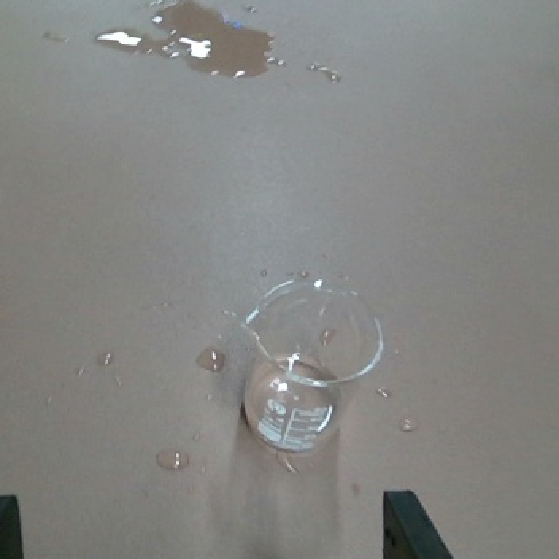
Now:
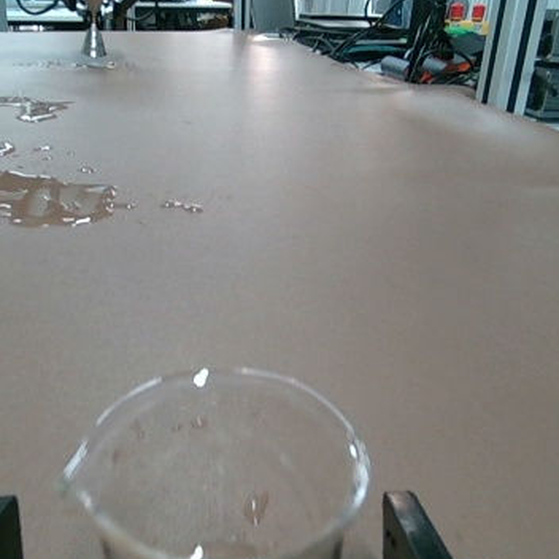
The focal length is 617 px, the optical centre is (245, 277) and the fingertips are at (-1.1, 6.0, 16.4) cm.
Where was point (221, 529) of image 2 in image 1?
[305, 345]
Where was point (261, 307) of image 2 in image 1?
[365, 192]
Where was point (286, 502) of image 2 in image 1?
[343, 340]
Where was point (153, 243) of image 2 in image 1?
[295, 110]
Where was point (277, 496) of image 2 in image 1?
[340, 331]
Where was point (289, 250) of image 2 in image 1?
[401, 140]
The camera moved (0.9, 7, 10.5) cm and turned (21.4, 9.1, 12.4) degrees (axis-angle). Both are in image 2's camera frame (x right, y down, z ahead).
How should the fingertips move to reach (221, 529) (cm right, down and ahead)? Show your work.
Match in image 1: (305, 345)
Lens distortion: small
Corrected for the turn = (305, 345) rotated by (-21.4, -9.1, -12.4) degrees = (249, 592)
Shift in y = 592 - 529 = 63 px
Pixels from centre = 592 - 277 = 315 px
Depth = (focal length * move down - pixels from centre * move ahead) / shift = (617 * 7 - 315 * 10.5) / 63 = (4319 - 3307.5) / 63 = 1011.5 / 63 = 16.1 cm
Right of the camera = (x - centre x) * depth / focal length = (221 - 245) * 16.1 / 617 = -0.6 cm
Down from the camera = (y - centre y) * depth / focal length = (529 - 277) * 16.1 / 617 = 6.6 cm
From the fingertips = (right, down, depth) - fingertips = (-0.6, 6.6, 16.1) - (-1.1, 6.0, 16.4) = (0.5, 0.6, -0.3) cm
Would the fingertips close on that exact spot? yes
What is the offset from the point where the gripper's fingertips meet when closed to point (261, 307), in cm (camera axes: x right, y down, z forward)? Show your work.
Match in image 1: (365, 192)
Lens distortion: small
Corrected for the turn = (365, 192) rotated by (-21.4, -9.1, -12.4) degrees = (270, 411)
Shift in y = 411 - 307 = 104 px
Pixels from centre = 411 - 277 = 134 px
Depth = (focal length * move down - pixels from centre * move ahead) / shift = (617 * 7 - 134 * 10.5) / 104 = (4319 - 1407) / 104 = 2912 / 104 = 28.0 cm
Right of the camera = (x - centre x) * depth / focal length = (261 - 245) * 28.0 / 617 = 0.7 cm
Down from the camera = (y - centre y) * depth / focal length = (307 - 277) * 28.0 / 617 = 1.4 cm
From the fingertips = (right, down, depth) - fingertips = (0.7, 1.4, 28.0) - (-1.1, 6.0, 16.4) = (1.8, -4.6, 11.6) cm
Would the fingertips close on that exact spot? no
